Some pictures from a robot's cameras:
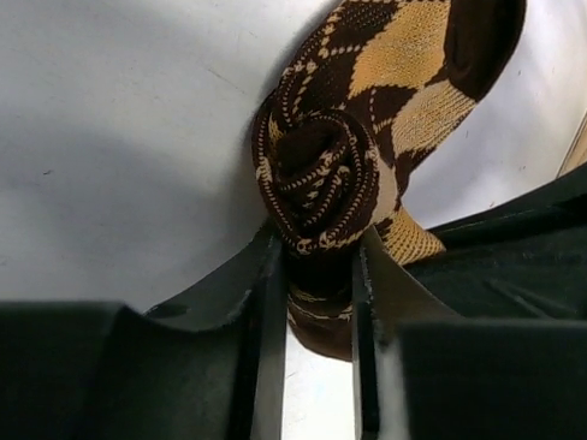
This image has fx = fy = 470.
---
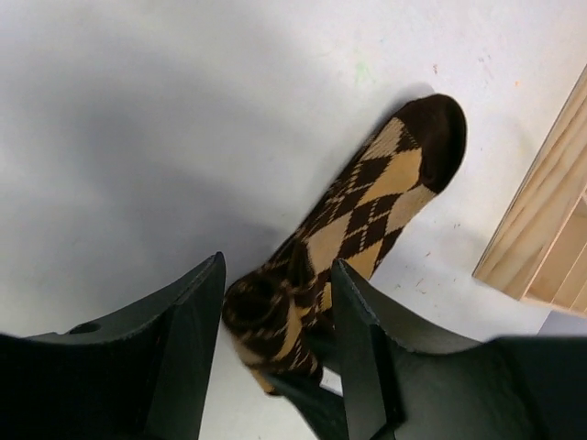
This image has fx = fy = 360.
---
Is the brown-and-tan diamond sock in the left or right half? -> right
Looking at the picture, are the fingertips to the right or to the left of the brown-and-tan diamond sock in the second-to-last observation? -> left
